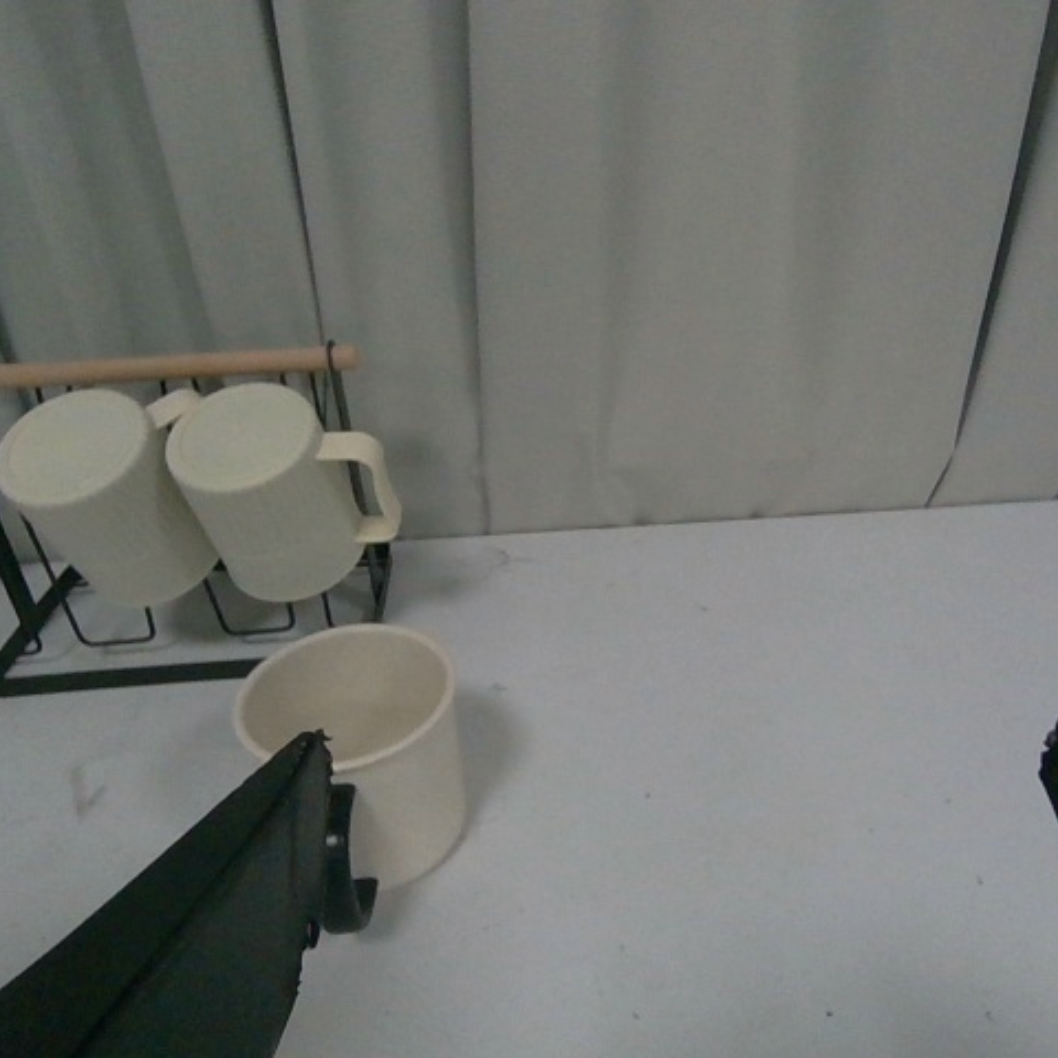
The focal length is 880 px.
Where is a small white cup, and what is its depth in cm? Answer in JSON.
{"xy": [371, 684], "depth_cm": 43.0}
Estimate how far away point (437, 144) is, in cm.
48.9
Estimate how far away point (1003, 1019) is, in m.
0.337
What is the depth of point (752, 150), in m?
0.508
